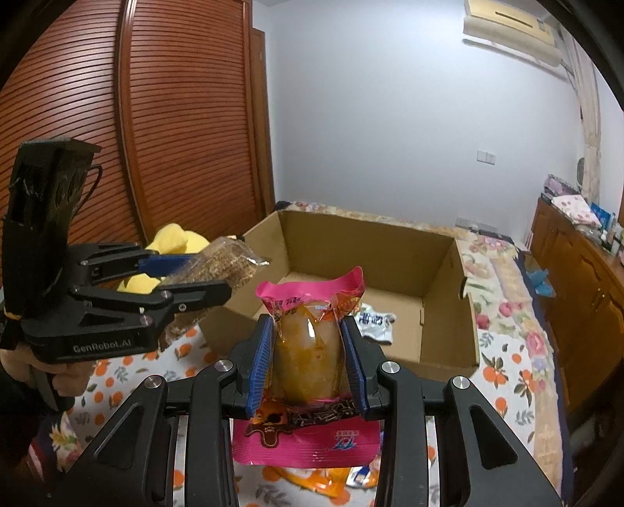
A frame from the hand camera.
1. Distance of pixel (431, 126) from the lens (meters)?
1.479 m.
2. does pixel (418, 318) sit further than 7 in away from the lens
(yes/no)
Yes.
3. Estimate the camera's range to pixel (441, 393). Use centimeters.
6.5 cm.
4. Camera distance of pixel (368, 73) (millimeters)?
1449 mm.
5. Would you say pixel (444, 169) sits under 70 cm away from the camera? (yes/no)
No.
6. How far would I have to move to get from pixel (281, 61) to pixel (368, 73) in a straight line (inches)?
31.6 in.
